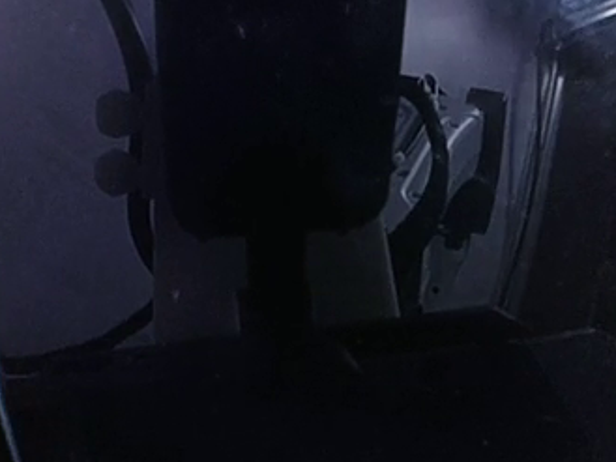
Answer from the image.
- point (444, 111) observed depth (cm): 5.2
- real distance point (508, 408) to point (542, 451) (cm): 0.7
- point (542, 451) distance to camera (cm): 6.0
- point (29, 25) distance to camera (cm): 4.8
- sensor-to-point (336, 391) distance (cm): 5.8
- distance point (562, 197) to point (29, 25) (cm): 4.7
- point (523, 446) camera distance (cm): 6.0
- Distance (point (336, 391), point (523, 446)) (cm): 2.0
